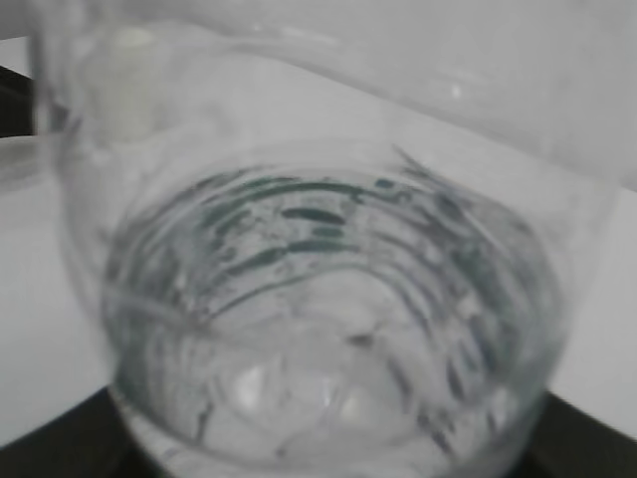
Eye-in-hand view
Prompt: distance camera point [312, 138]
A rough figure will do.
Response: 48 cm.

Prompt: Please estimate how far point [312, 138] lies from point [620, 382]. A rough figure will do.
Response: 33 cm.

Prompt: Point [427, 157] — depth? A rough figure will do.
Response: 46 cm.

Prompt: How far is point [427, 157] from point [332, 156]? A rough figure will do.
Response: 9 cm.

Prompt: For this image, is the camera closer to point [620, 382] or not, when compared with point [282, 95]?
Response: Yes.

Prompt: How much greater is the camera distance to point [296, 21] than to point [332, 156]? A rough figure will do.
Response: 17 cm.

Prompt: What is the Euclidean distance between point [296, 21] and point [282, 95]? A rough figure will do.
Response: 11 cm.

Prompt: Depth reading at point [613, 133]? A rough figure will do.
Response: 43 cm.

